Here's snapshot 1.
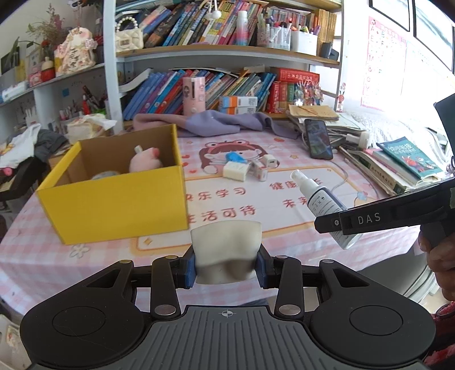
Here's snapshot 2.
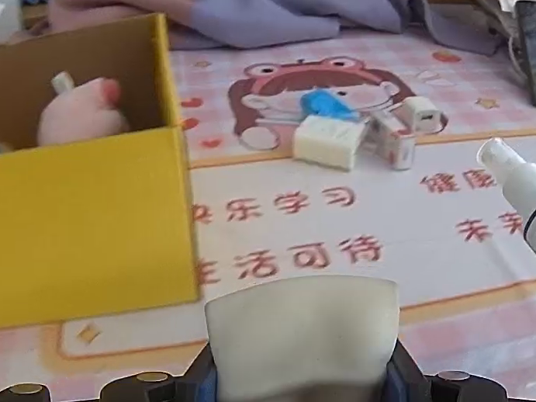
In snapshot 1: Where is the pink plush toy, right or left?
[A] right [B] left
B

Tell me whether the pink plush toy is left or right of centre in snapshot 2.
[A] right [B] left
B

